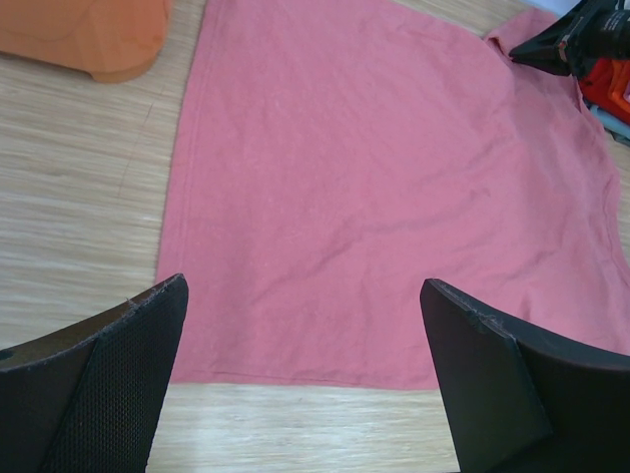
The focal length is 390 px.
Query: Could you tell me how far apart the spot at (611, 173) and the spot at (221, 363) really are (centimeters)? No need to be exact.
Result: 64 cm
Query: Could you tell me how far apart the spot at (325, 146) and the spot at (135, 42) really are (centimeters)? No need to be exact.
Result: 20 cm
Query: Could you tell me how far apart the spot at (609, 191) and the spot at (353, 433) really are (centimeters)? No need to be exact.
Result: 54 cm
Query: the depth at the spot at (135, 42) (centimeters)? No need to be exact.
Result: 33 cm
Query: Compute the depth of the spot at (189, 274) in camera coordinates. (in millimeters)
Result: 352 mm
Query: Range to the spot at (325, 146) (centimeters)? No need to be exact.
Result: 44 cm
